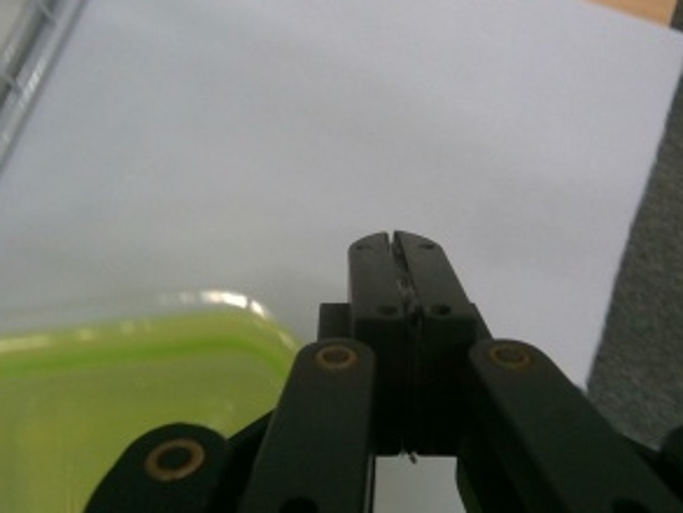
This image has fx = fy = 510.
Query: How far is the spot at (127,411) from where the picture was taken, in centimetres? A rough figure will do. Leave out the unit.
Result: 15
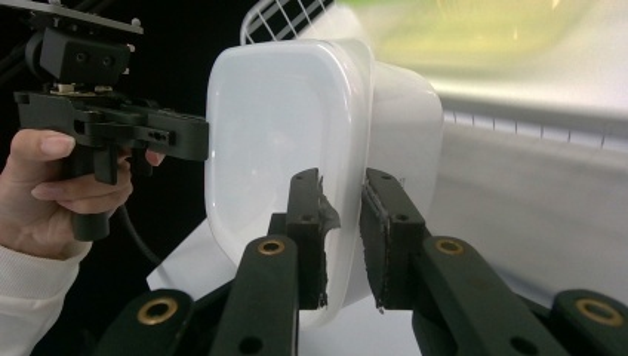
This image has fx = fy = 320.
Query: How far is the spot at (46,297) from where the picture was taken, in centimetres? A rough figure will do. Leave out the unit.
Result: 28
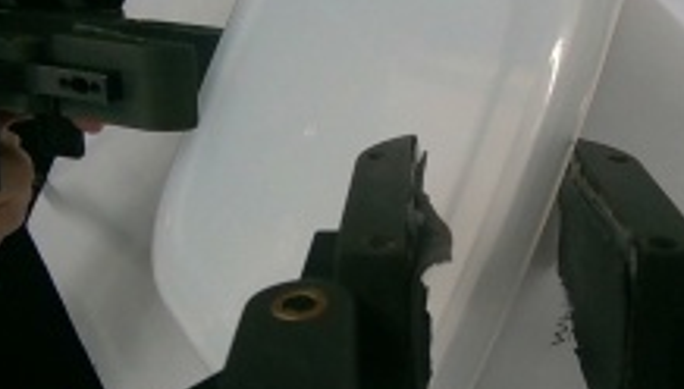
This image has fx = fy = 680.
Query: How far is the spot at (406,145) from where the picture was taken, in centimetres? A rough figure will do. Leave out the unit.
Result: 9
